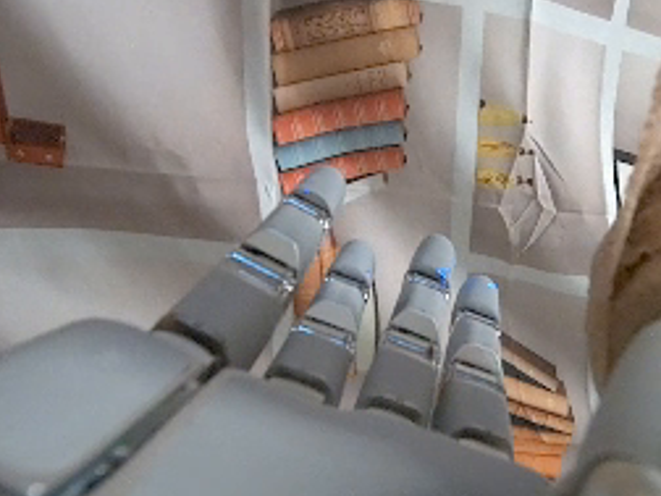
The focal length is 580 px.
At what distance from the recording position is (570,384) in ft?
1.681

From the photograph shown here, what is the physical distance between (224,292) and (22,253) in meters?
0.363

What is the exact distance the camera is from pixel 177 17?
1.401ft

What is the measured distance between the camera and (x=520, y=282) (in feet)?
1.555

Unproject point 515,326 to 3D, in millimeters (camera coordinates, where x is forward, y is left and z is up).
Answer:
(497, -166, -65)

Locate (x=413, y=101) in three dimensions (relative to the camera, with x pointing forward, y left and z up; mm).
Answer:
(437, -64, 101)

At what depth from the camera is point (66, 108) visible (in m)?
0.411

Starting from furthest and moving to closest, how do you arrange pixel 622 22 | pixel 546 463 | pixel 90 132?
pixel 546 463
pixel 622 22
pixel 90 132

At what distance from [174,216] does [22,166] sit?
0.305ft

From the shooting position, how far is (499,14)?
1.406 ft

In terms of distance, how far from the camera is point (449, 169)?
17.56 inches

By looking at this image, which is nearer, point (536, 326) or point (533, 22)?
point (533, 22)

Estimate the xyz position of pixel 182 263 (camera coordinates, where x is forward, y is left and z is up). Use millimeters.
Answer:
(441, 100, -11)

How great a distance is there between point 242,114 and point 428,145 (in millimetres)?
136

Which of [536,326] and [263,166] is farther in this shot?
[536,326]

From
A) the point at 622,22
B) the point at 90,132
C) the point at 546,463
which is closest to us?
the point at 90,132

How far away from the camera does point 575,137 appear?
17.71 inches

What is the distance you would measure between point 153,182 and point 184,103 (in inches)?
2.11

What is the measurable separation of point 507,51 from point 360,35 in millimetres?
111

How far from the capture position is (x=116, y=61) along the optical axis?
16.25 inches

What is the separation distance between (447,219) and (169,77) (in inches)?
8.56

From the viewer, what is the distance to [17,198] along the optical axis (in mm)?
429

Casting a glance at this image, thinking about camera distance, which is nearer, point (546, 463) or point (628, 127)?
point (628, 127)
